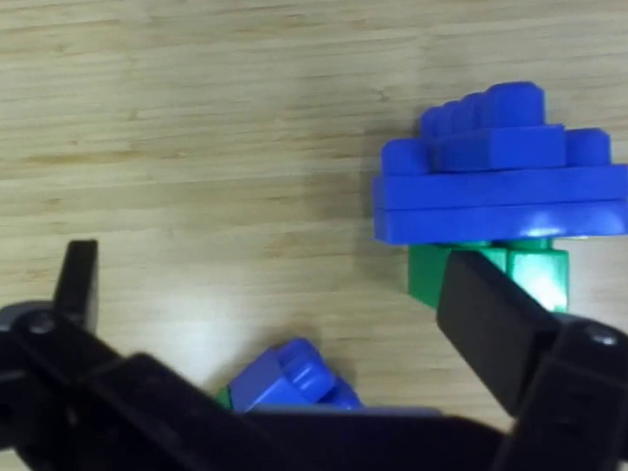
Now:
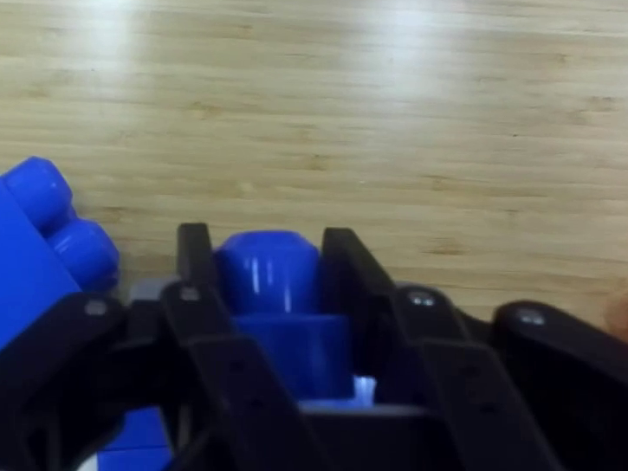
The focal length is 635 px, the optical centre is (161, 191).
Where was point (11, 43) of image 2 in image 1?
[253, 212]
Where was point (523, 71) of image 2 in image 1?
out of view
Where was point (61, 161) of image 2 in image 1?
[305, 304]
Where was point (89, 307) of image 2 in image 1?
on the gripper
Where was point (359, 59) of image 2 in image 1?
hidden
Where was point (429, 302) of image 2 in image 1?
on the gripper
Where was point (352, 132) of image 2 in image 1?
hidden
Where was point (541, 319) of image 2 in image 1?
on the gripper
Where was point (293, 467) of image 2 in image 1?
on the gripper
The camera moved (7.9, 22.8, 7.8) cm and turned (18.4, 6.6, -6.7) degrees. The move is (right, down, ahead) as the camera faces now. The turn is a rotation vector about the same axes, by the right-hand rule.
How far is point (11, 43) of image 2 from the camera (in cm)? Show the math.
Match in image 1: (253, 212)
Lens distortion: small
Without the rotation = (253, 212) rotated by (-18.4, -6.6, 6.7) degrees = (167, 431)
Shift in y = 431 - 43 = 388 px
Pixels from centre = 431 - 191 = 240 px
Depth = (focal length * move down - pixels from centre * move ahead) / shift = (635 * 22.8 - 240 * 7.8) / 388 = (14478 - 1872) / 388 = 12606 / 388 = 32.5 cm
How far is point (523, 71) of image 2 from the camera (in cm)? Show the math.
Match in image 1: out of view, so can't triangulate
Depth ≈ 33.0 cm
